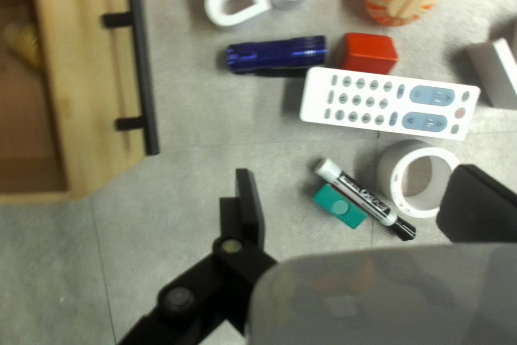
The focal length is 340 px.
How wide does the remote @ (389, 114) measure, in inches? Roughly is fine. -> In reality, the remote @ (389, 114) is 2 in wide.
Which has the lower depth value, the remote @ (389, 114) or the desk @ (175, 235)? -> Of the remote @ (389, 114) and the desk @ (175, 235), the shallower in depth is the remote.
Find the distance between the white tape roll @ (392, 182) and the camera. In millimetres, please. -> From where the picture was taken, the white tape roll @ (392, 182) is about 317 mm away.
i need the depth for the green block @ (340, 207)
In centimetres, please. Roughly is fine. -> From the viewpoint of this photo, the green block @ (340, 207) is 34 cm away.
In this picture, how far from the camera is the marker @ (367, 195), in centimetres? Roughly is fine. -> The distance from the camera to the marker @ (367, 195) is 34 cm.
